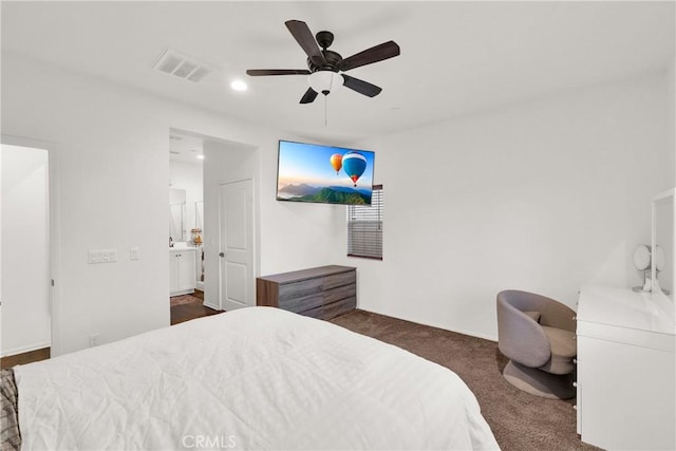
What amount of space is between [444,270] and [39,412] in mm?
3710

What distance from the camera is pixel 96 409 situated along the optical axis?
1087 millimetres

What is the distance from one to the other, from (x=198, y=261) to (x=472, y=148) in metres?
5.17

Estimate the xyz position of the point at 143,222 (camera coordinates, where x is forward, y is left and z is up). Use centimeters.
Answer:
(292, 194, 3)

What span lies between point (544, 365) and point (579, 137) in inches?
87.4

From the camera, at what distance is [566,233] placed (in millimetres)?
3004

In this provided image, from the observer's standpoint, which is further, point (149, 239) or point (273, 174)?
point (273, 174)

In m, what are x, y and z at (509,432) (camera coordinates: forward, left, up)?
(1.99, -1.16, -1.40)

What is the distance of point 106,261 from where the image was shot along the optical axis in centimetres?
269

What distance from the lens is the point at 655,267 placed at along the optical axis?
235 centimetres

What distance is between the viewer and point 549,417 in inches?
83.6

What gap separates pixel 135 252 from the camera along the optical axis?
2.87 meters

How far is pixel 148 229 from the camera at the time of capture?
9.70 ft

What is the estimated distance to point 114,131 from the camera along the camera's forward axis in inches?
108

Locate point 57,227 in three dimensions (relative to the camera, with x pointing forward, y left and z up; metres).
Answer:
(2.44, 2.33, -0.02)

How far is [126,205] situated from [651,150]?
4857 millimetres

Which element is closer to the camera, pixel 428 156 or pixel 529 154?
pixel 529 154

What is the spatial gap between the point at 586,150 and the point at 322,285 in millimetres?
3358

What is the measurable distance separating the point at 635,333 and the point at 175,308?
5.30 metres

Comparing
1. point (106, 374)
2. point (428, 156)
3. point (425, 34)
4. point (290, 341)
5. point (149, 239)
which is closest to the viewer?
point (106, 374)

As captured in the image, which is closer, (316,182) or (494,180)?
(494,180)

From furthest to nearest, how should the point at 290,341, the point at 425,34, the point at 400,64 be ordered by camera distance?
the point at 400,64
the point at 425,34
the point at 290,341

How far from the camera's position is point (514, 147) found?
3303 mm
